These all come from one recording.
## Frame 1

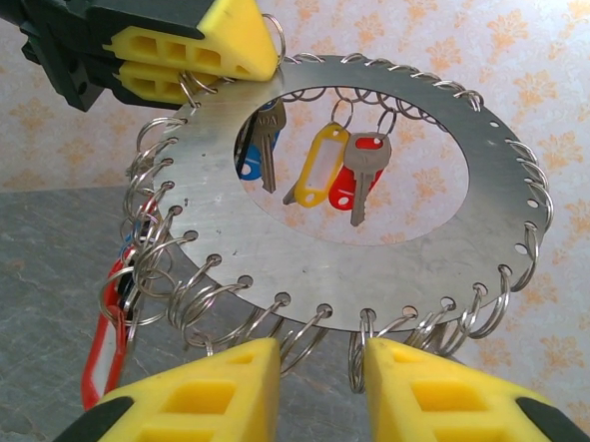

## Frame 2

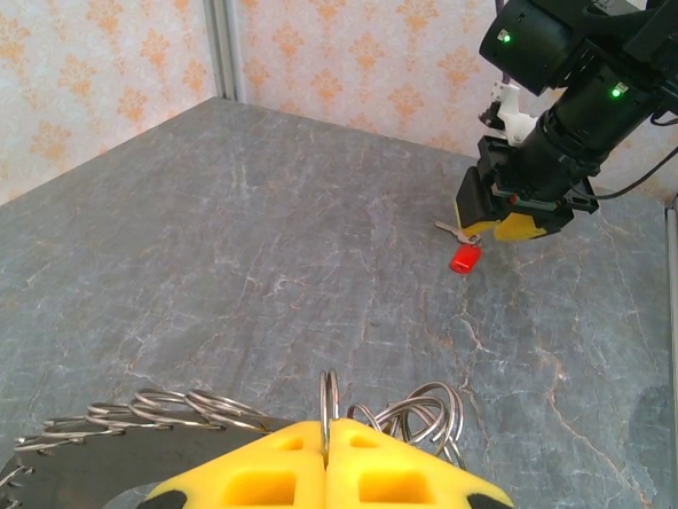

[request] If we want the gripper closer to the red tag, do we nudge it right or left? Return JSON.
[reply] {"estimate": "right"}
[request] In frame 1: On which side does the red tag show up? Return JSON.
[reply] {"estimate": "left"}
